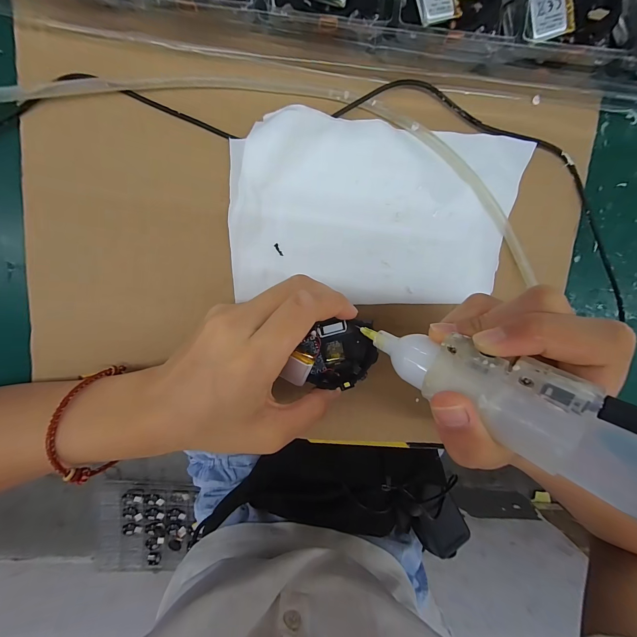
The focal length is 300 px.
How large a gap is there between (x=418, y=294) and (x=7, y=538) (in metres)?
1.544

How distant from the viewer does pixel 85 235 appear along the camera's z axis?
22.4 centimetres

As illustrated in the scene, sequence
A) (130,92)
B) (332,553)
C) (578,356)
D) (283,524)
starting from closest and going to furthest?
1. (578,356)
2. (130,92)
3. (332,553)
4. (283,524)

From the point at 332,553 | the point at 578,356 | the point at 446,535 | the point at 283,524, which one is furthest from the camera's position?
the point at 446,535

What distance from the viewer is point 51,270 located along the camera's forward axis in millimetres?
204

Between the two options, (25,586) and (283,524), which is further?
(25,586)

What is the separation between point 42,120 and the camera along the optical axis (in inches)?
7.28

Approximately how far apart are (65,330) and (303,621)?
26.9 centimetres

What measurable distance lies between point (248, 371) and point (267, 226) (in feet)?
0.339

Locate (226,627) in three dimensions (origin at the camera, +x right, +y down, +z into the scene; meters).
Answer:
(-0.057, 0.190, 0.184)

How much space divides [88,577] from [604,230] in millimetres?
1491

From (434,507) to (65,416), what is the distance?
390 millimetres

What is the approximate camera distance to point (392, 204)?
0.659 feet

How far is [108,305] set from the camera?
248 mm

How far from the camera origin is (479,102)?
0.201 metres

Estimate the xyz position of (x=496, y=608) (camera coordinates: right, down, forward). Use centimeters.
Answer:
(40.4, 65.8, 68.0)

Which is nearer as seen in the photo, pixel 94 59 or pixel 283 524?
pixel 94 59

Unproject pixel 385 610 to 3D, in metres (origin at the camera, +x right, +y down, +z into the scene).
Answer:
(0.046, 0.201, 0.206)

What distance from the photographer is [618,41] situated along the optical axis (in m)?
0.180

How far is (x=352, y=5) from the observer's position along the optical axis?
15.7 cm

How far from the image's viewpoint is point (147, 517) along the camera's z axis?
959 millimetres

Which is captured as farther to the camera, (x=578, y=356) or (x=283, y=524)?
(x=283, y=524)

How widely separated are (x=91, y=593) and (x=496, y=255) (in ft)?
4.693
